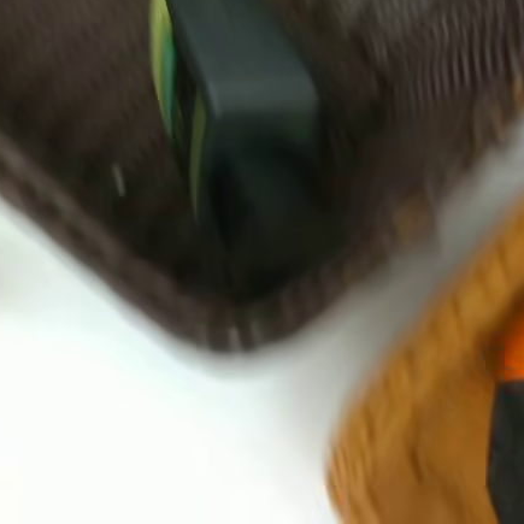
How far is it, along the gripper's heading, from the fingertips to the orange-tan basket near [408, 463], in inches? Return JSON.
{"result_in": 5.3}
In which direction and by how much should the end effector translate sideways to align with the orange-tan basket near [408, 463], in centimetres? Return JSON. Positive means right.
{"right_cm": 8.1}
